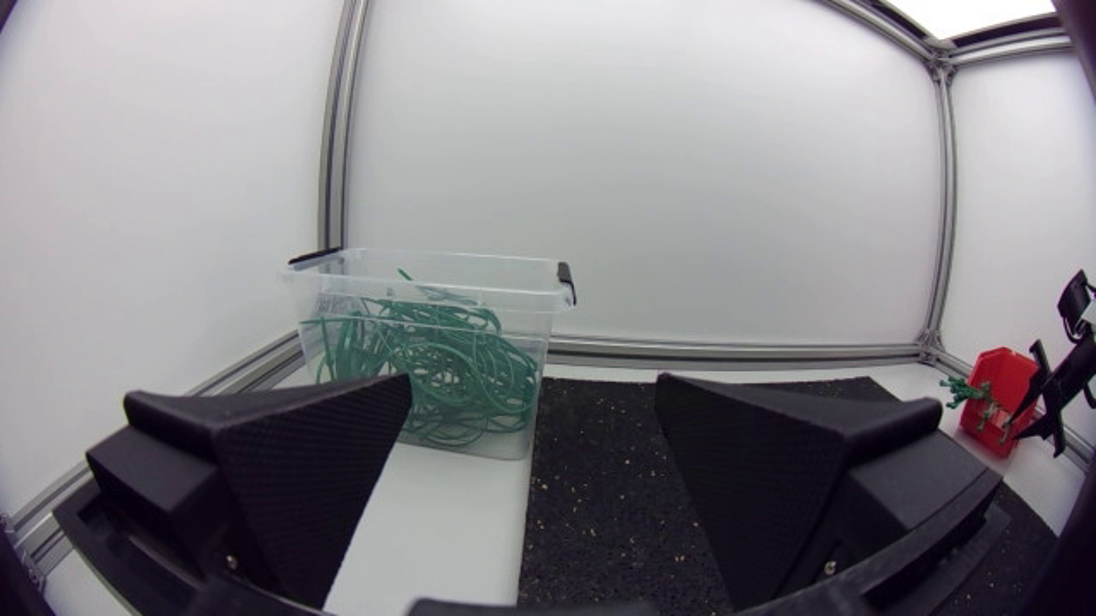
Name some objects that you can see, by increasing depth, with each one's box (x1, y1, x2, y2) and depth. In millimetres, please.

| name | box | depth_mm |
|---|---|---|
| black speckled mat | [519, 378, 1053, 616] | 263 |
| clear plastic bin | [284, 248, 575, 459] | 314 |
| green cable | [301, 286, 538, 447] | 329 |

